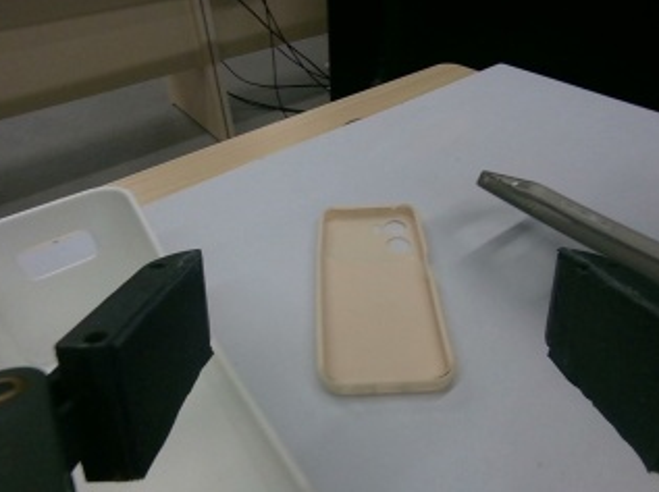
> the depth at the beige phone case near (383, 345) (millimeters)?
290mm
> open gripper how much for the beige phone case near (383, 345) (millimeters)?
85mm
